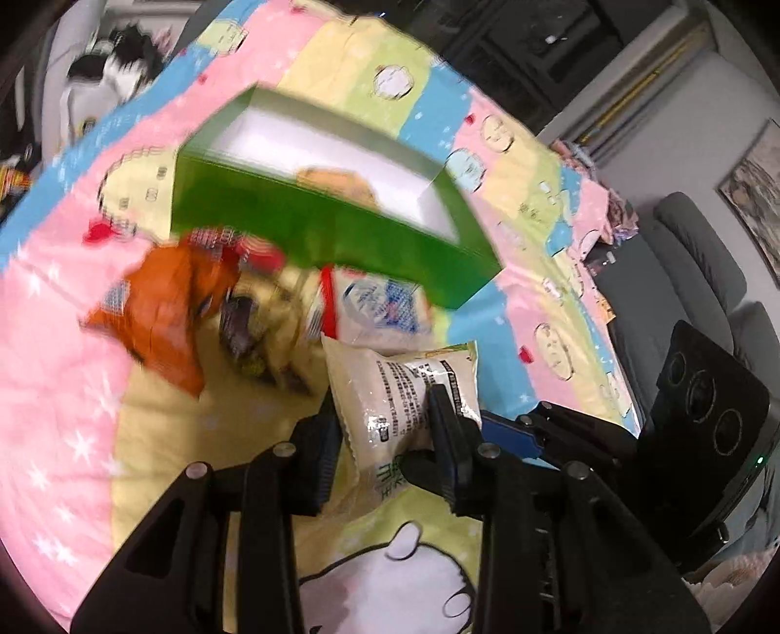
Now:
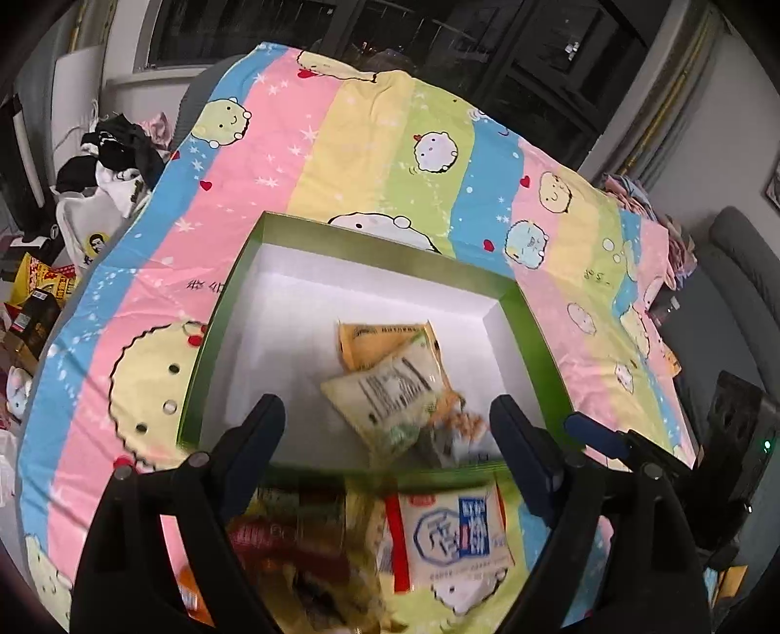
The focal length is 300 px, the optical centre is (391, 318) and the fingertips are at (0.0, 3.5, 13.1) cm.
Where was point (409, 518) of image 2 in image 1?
[340, 281]
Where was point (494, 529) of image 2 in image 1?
[420, 317]
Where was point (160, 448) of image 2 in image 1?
[135, 213]
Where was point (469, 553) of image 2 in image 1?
[395, 325]
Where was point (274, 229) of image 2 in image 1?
[260, 100]
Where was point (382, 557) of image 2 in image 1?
[313, 317]
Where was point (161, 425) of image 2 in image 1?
[142, 203]
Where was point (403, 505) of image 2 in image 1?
[336, 272]
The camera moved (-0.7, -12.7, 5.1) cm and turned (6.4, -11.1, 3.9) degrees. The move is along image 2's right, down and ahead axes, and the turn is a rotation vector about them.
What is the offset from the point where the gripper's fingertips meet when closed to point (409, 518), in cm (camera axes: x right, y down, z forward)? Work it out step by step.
Same point in image 1: (340, 281)
Lens distortion: too large to triangulate
Depth: about 15.8 cm
Right of the camera: about 1.1 cm
Down from the camera: about 12.5 cm
From the fingertips = (right, down, depth) - fingertips = (1.1, 12.5, 15.8) - (0.0, 3.5, 13.1) = (1.1, 9.0, 2.7) cm
Is that point where the fingertips would close? no
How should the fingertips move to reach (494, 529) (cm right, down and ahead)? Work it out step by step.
Same point in image 1: (420, 317)
Lens distortion: too large to triangulate
Depth: about 16.3 cm
Right of the camera: about 7.2 cm
Down from the camera: about 14.8 cm
From the fingertips = (right, down, depth) - fingertips = (7.2, 14.8, 16.3) - (0.0, 3.5, 13.1) = (7.2, 11.3, 3.2) cm
Is that point where the fingertips would close? no
